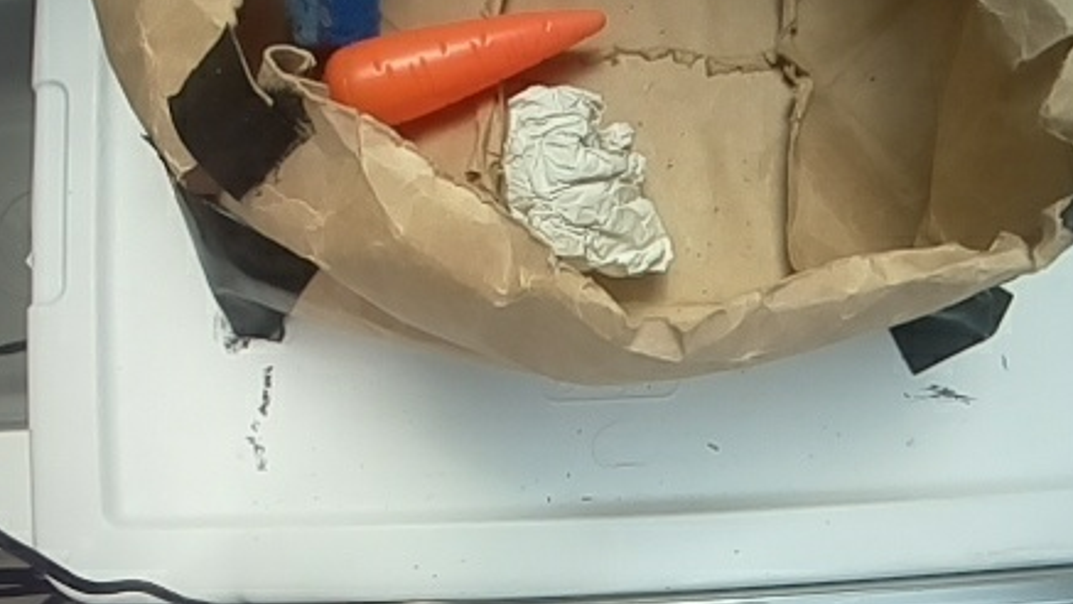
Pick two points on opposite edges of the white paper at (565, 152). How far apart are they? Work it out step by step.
Actual span ~ 5.8 cm
Endpoints: (544, 86), (605, 273)
Apparent span = sqrt((605 - 544)**2 + (273 - 86)**2) = 197 px
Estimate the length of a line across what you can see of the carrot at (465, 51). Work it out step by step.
Actual span ~ 2.3 cm
Endpoints: (457, 23), (478, 93)
Apparent span = sqrt((478 - 457)**2 + (93 - 23)**2) = 73 px
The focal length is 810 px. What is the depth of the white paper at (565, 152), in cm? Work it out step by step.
Depth = focal length * actual span / apparent span = 810 * 5.8 / 197 = 23.8 cm
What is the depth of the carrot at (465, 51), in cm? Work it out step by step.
Depth = focal length * actual span / apparent span = 810 * 2.3 / 73 = 25.5 cm
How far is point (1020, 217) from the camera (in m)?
0.212
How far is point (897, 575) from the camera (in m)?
0.274
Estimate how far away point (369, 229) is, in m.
0.166
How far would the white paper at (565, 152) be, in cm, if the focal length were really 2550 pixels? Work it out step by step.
Depth = focal length * actual span / apparent span = 2550 * 5.8 / 197 = 75.1 cm
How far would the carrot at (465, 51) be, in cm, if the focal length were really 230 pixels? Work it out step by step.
Depth = focal length * actual span / apparent span = 230 * 2.3 / 73 = 7.2 cm
